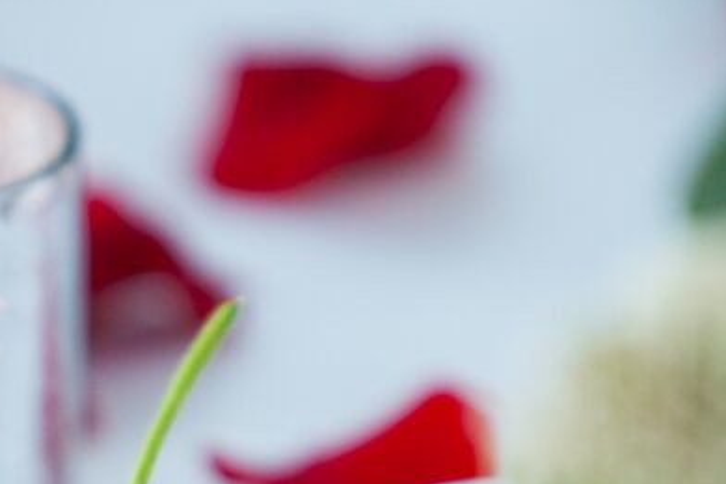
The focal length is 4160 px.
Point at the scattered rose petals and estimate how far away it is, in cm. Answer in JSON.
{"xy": [378, 458], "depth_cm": 70.2}
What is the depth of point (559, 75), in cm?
91.2
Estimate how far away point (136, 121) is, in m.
0.89
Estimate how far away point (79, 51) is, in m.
0.94
